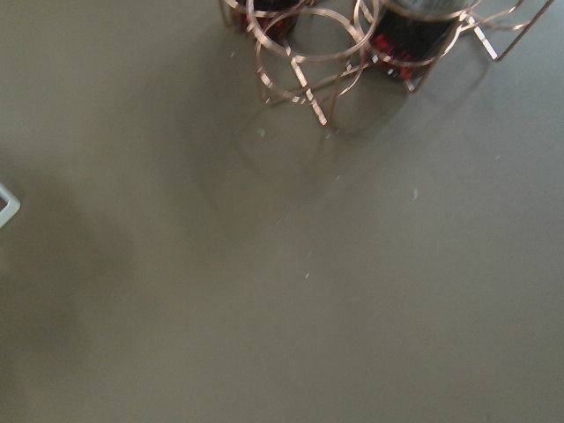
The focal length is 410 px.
Input: Need depth of pixel [86, 321] from the camera. (Unit: mm) Answer in a sentence.
Output: That's 357 millimeters.
Input: Need depth of pixel [510, 409] from the camera. (Unit: mm) Answer in a sentence.
Output: That's 336 millimeters.
Input: Need depth of pixel [166, 320] from the camera. (Unit: mm) Answer in a sentence.
Output: That's 356 millimeters.
Input: Need depth of pixel [356, 231] from the camera. (Unit: mm) Answer in a sentence.
Output: That's 371 millimeters.
Input: Need depth of pixel [487, 370] from the camera. (Unit: mm) Answer in a sentence.
Output: That's 343 millimeters.
Input: Need depth of pixel [232, 13] from the camera. (Unit: mm) Answer in a sentence.
Output: That's 432 millimeters.
Input: Give me the range from the camera to pixel [505, 355]. (Unit: mm) Answer in a sentence.
Output: Pixel [505, 355] sits about 346 millimeters away.
Input: How far from pixel [86, 321] is pixel [510, 409] (mm)? Answer in a sentence.
Output: My estimate is 366 millimeters.
